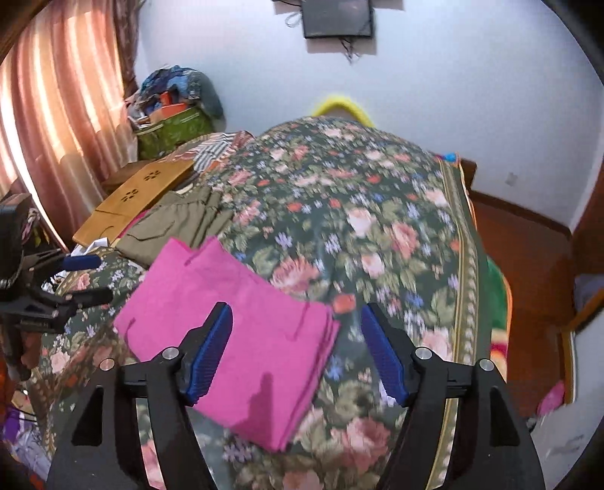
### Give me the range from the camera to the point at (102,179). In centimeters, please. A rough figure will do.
121 cm

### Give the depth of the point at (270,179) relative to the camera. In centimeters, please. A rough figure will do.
53 cm

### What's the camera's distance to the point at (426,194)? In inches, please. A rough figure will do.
15 in

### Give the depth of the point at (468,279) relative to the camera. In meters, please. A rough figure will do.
0.27 m

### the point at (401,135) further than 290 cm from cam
no

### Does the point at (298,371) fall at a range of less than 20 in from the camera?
yes

